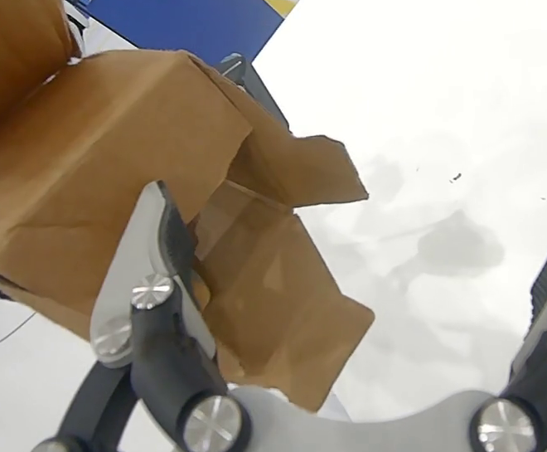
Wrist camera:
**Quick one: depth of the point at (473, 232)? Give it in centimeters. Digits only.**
30.4

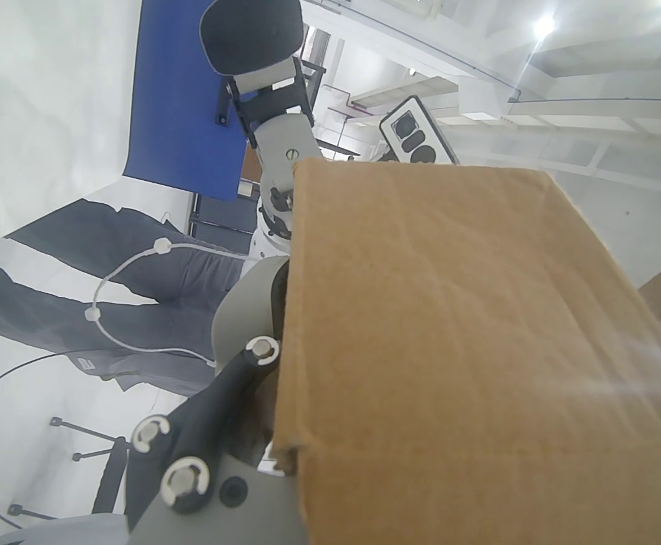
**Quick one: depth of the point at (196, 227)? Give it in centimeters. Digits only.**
392.7

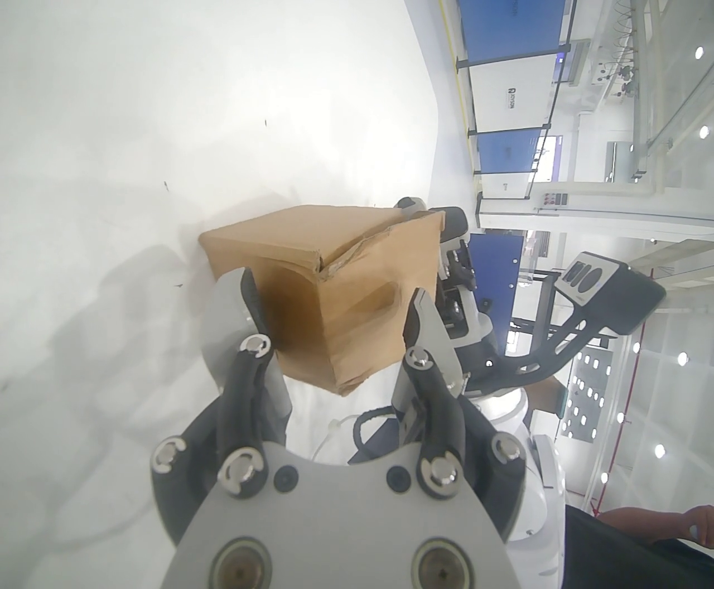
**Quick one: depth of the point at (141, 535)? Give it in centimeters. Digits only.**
12.9

